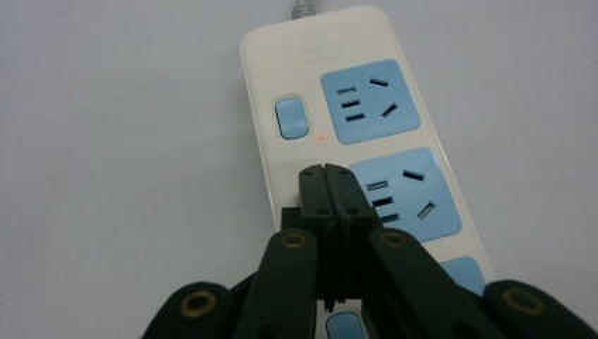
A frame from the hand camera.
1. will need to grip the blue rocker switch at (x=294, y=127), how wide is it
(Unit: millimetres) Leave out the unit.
11
